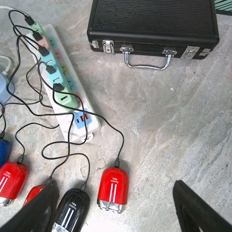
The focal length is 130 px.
1. Which would be closer to the fingertips, the white power strip at (93,127) or the black case at (151,17)?
1) the white power strip
2) the black case
1
2. Up or down from the gripper's aim in the wrist cam: how far to the black shaver at (73,208)?
1) 16.7 cm down
2) 16.7 cm up
1
3. How far does the arm still need to advance before the fingertips are even with the black shaver at (73,208)?
1) 8.0 cm
2) 15.0 cm
3) 4.3 cm
1
4. need to line the fingers up with the green adapter at (64,96), which way, left or right?
1) left
2) right
1
5. How long is a straight line from the fingertips to the end red shaver at (113,188)?
1) 17.3 cm
2) 30.5 cm
1
6. how much further does the gripper need to advance to be level with the green adapter at (64,96)
1) 5.5 cm
2) 17.6 cm
3) 9.8 cm
2
7. Relative to the gripper, is the black shaver at (73,208) on the left?
1) No
2) Yes
2
